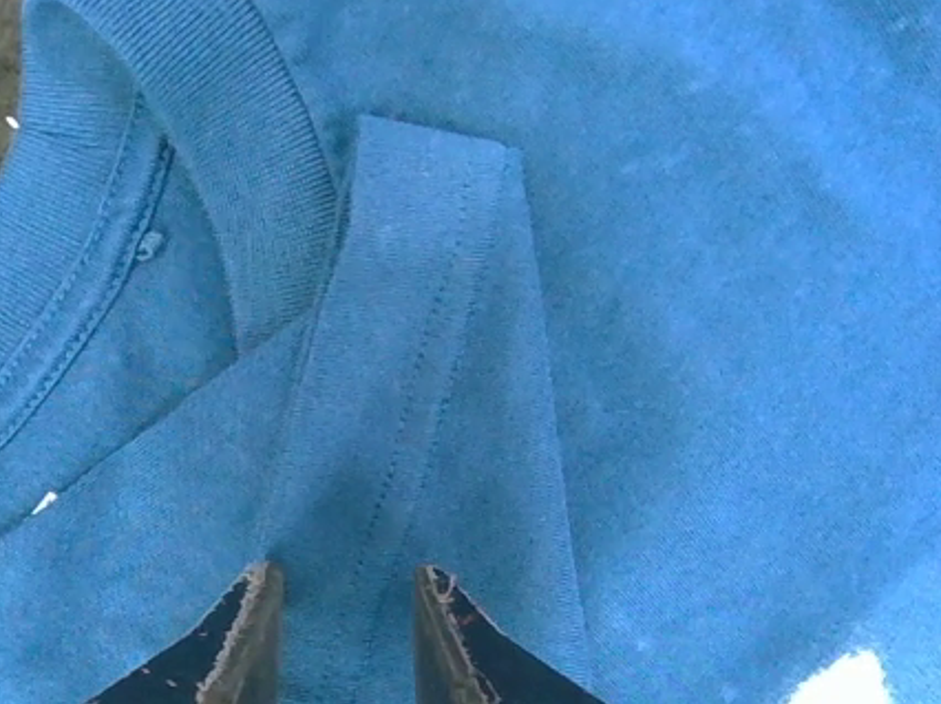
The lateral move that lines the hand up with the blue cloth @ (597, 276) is 4.4 centimetres to the right.
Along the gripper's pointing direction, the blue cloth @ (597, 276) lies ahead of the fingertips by 4.2 centimetres.
